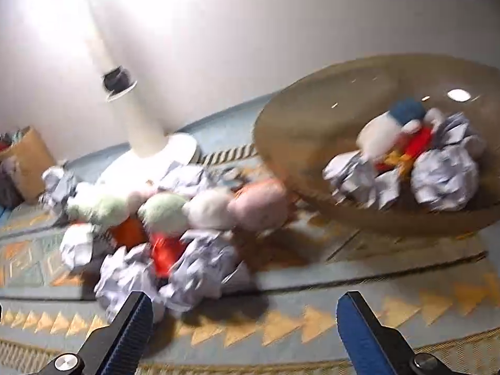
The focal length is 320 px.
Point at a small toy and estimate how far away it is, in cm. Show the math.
Position in the image: (260, 204)
Edge pixels: (231, 213), (288, 200)
Size in the image = √((288 - 231)² + (213 - 200)²) = 58 px
Actual size ≈ 4.1 cm
Distance from the camera = focal length × actual size / size in the image = 320 × 4.1 / 58 = 22.6 cm
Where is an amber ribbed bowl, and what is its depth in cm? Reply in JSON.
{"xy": [315, 119], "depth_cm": 33.3}
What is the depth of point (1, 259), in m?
0.406
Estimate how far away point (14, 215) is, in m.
0.513
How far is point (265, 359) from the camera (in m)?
0.192
